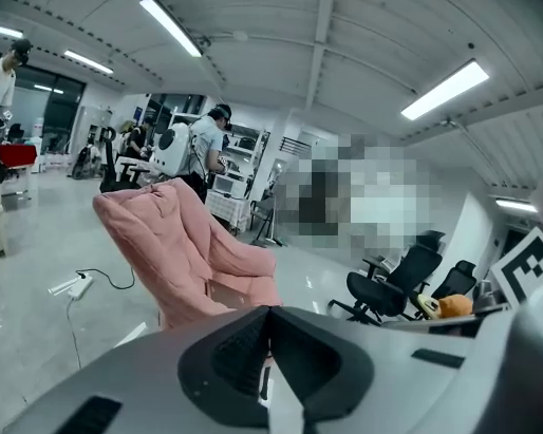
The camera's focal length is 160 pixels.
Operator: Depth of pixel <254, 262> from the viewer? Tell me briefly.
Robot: Somewhere near 84.0 centimeters.
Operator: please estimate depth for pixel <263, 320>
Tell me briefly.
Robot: Somewhere near 9.0 centimeters.
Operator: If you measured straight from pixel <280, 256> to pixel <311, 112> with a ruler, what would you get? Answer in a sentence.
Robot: I get 276.4 centimeters.
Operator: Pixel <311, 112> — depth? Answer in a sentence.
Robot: It's roughly 282.2 centimeters from the lens.
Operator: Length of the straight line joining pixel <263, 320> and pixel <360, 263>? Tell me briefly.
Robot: roughly 382.5 centimeters
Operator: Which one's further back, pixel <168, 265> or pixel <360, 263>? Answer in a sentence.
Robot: Pixel <360, 263> sits farther back.
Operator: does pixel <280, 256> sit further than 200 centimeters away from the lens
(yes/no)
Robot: Yes
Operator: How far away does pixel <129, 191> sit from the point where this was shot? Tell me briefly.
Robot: Approximately 32.9 centimeters.
